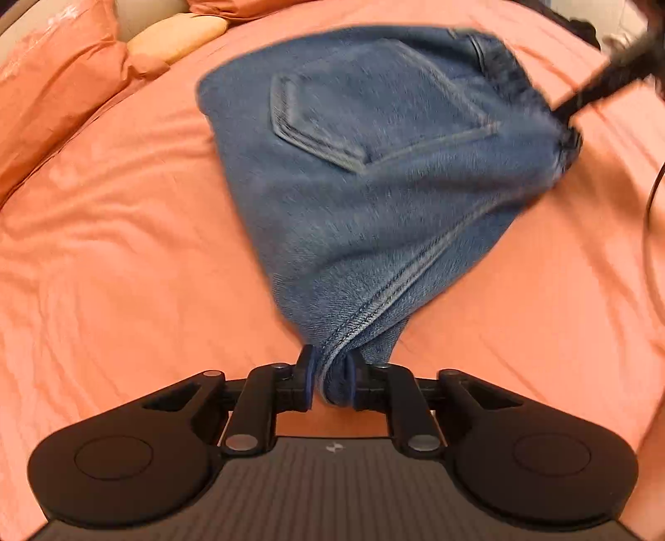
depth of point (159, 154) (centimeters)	30.1
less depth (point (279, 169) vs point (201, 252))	point (279, 169)
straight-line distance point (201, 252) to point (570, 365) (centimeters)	28.2
